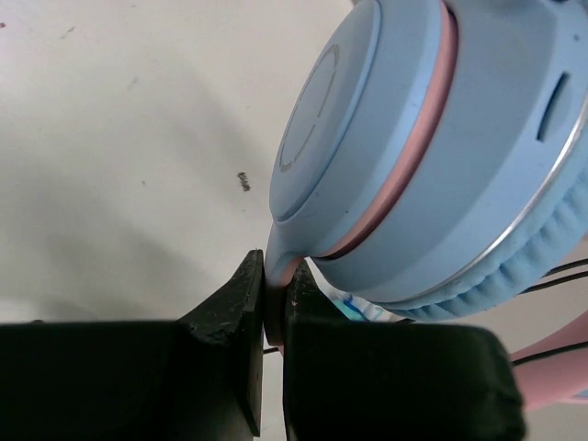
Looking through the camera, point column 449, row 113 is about 73 millimeters away.
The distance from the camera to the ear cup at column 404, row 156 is 75 millimeters.
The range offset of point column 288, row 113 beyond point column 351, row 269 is 402 millimeters.
